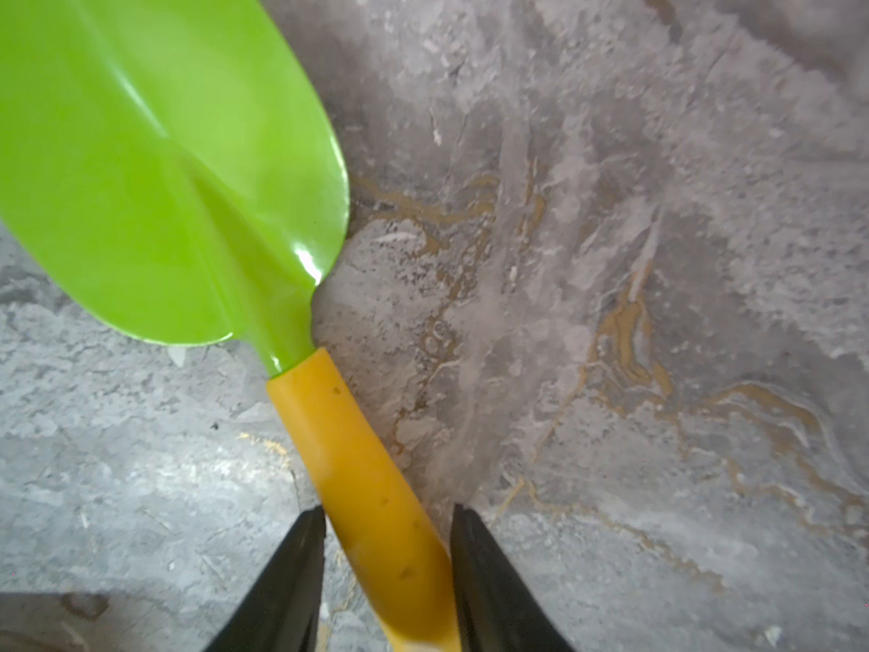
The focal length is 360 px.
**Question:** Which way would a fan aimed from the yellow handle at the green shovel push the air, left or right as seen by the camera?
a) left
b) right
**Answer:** a)

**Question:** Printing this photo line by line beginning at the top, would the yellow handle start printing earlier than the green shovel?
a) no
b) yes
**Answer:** a)

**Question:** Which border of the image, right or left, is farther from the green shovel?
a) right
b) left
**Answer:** a)

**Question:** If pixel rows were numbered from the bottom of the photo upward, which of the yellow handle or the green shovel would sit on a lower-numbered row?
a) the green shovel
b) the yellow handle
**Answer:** b)

